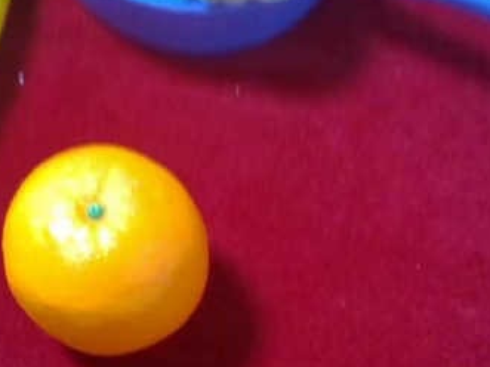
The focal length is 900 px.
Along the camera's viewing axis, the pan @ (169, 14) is 37.7 cm out.
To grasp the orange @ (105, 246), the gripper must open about 7.8 cm.
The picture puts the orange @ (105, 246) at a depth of 30.5 cm.
